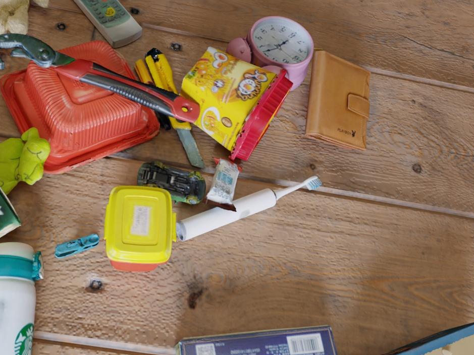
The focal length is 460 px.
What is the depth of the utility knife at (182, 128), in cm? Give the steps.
Edge pixels: (151, 48), (200, 168)
True size parallel to the image plane ~ 18.9 cm
Apparent size = sqrt((200 - 151)**2 + (168 - 48)**2) = 130 px
Depth = focal length * true size / apparent size = 460 * 18.9 / 130 = 66.9 cm
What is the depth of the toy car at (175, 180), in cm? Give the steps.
Edge pixels: (137, 174), (205, 192)
True size parallel to the image plane ~ 9.2 cm
Apparent size = sqrt((205 - 137)**2 + (192 - 174)**2) = 70 px
Depth = focal length * true size / apparent size = 460 * 9.2 / 70 = 60.5 cm
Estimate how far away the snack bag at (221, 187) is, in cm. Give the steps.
Edge pixels: (230, 161), (220, 207)
True size parallel to the image plane ~ 6.3 cm
Apparent size = sqrt((230 - 220)**2 + (207 - 161)**2) = 47 px
Depth = focal length * true size / apparent size = 460 * 6.3 / 47 = 61.7 cm
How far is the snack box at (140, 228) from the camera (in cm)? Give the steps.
Edge pixels: (140, 185), (140, 271)
True size parallel to the image plane ~ 10.1 cm
Apparent size = 271 - 185 = 86 px
Depth = focal length * true size / apparent size = 460 * 10.1 / 86 = 54.0 cm
